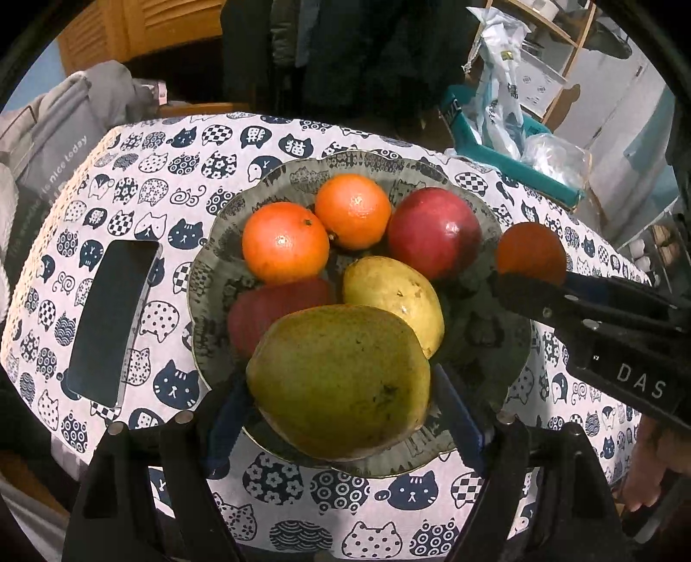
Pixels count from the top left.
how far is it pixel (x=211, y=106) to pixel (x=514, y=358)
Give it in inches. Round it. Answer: 31 inches
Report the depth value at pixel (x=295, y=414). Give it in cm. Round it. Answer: 8 centimetres
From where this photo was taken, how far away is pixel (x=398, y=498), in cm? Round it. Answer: 14 centimetres
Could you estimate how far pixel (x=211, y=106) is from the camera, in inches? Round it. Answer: 20 inches
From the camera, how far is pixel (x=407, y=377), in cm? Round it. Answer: 9 centimetres
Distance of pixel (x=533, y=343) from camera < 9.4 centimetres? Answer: No
